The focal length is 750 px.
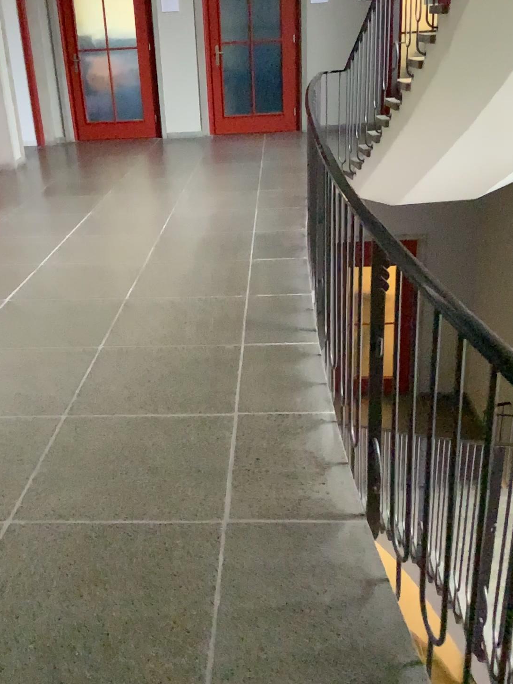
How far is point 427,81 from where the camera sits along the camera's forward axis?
457cm

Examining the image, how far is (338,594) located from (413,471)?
40 cm

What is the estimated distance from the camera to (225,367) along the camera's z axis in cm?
334

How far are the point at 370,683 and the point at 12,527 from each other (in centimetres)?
117

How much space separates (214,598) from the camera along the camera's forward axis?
6.69 feet

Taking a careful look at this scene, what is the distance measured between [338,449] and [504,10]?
244cm

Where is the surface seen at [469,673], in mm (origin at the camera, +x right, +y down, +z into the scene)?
(437, 680, 1590)

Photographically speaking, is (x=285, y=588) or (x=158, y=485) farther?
(x=158, y=485)

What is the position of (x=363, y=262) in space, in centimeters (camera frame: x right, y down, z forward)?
(34, -25, 240)

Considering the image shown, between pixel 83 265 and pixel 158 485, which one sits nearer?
pixel 158 485

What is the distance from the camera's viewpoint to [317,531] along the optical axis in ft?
7.52

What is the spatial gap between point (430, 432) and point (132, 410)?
1.47 meters

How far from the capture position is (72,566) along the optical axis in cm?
215

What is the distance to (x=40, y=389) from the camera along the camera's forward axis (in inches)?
125

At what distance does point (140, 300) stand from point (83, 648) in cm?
246

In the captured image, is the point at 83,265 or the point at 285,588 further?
the point at 83,265

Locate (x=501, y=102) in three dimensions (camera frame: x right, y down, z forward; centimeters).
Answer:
(146, -143, 453)

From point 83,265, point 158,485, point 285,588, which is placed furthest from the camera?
point 83,265

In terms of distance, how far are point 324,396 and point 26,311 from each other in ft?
6.00

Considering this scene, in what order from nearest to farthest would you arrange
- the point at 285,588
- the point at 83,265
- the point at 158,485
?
the point at 285,588, the point at 158,485, the point at 83,265

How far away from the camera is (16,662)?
1837 millimetres

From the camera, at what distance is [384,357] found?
1.93 metres

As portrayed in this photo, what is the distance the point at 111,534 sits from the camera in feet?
7.51
